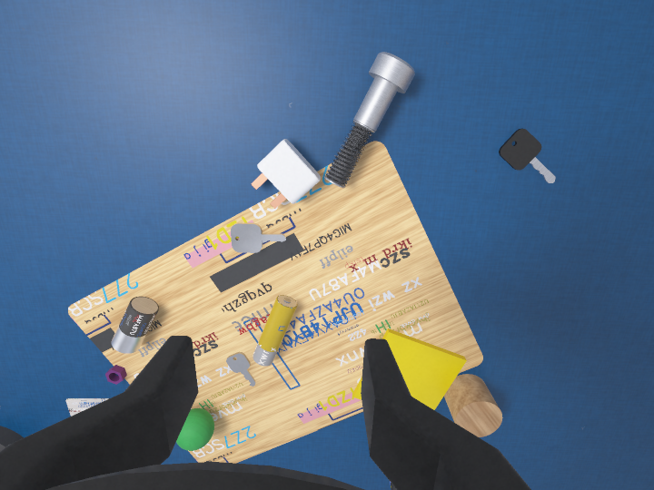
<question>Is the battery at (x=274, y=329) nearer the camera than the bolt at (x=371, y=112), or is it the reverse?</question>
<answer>the bolt</answer>
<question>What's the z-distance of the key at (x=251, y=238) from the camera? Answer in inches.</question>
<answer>12.6 inches</answer>
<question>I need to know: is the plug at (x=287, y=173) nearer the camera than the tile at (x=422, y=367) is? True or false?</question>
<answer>true</answer>
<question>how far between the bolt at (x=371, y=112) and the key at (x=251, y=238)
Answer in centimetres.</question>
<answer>14.7 centimetres</answer>
